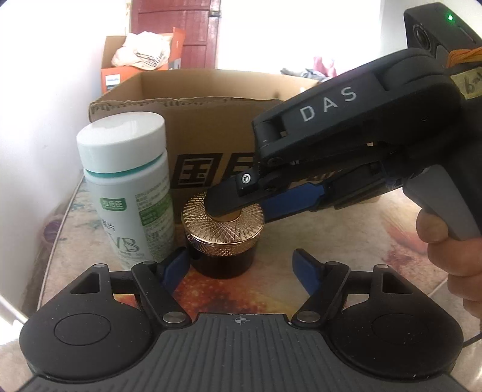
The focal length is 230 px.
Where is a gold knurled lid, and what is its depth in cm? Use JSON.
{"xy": [213, 237], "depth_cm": 13.2}
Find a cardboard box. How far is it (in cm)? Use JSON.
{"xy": [113, 77], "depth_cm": 99.7}
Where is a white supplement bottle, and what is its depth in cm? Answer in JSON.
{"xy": [123, 151], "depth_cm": 9.3}
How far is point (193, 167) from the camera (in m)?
0.16
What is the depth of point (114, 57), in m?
0.96
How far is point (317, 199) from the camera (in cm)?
14.9
